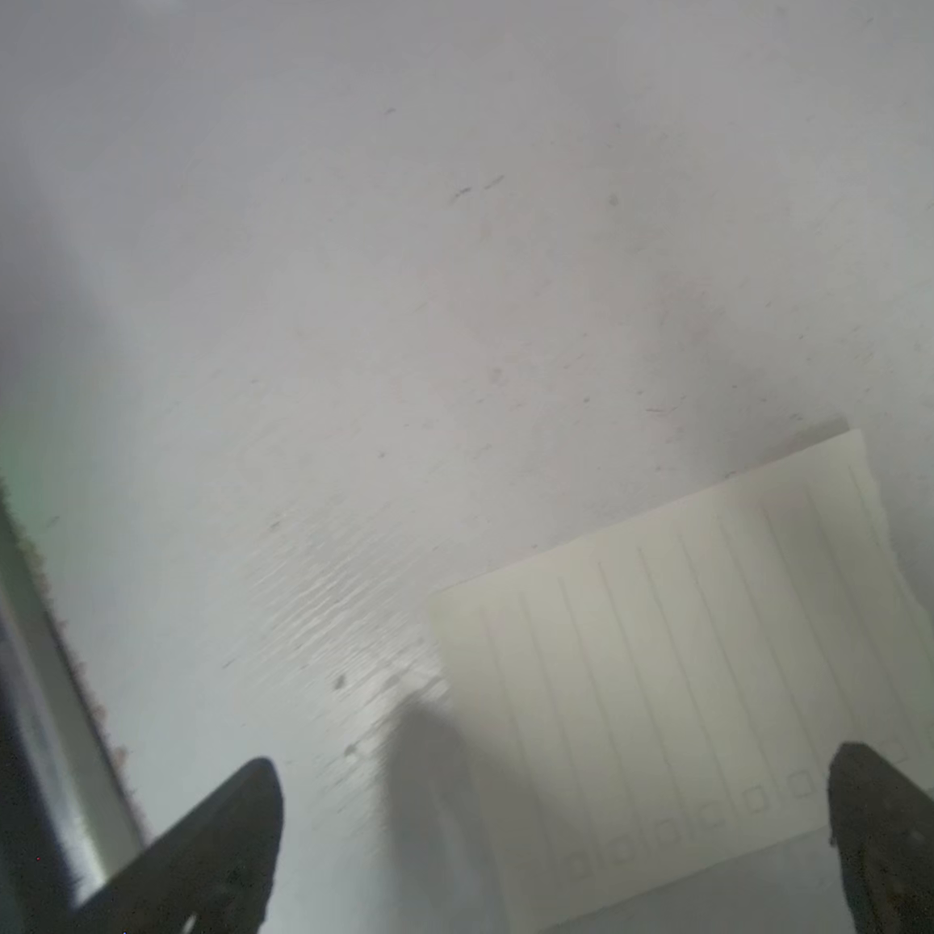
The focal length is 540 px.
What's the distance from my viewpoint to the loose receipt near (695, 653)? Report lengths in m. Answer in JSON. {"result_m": 0.124}
